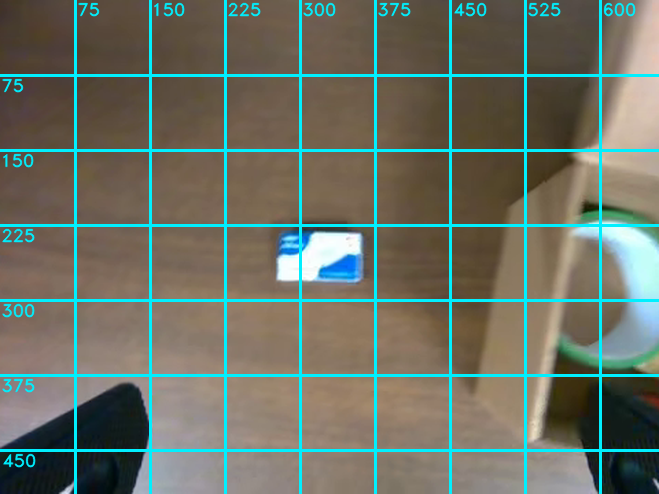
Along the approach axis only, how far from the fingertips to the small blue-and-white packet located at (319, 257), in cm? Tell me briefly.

Around 18.7 cm forward.

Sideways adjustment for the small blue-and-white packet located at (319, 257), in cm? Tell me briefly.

Just about 3.3 cm left.

